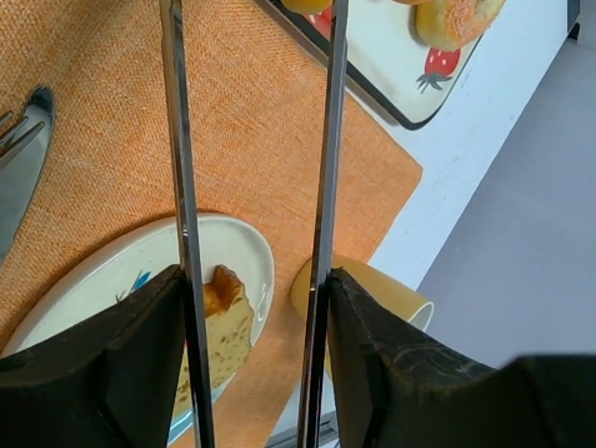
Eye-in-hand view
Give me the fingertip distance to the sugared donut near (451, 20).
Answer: 11.4 inches
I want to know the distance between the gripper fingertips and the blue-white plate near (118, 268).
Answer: 5.1 inches
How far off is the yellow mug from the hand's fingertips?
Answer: 10.1 inches
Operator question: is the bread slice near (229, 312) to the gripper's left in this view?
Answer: yes
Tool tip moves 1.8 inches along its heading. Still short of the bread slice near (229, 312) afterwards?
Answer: yes
